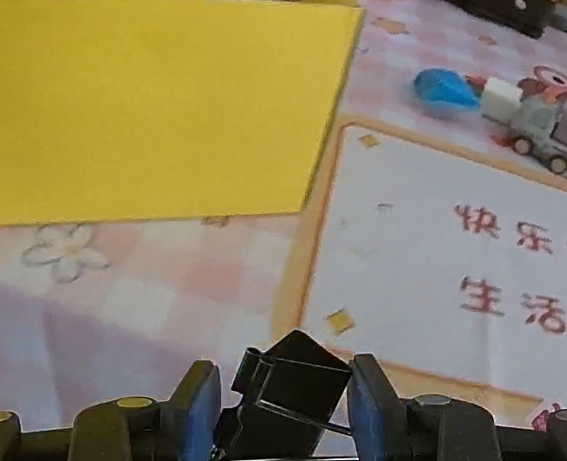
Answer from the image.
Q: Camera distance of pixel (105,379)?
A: About 28 centimetres
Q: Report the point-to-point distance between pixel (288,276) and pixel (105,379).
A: About 10 centimetres
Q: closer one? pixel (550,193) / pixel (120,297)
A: Pixel (120,297)
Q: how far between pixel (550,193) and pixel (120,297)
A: About 29 centimetres
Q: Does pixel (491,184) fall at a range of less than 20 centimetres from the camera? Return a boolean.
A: False
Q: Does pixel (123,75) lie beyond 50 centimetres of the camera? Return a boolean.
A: False
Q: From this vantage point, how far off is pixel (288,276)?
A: About 30 centimetres
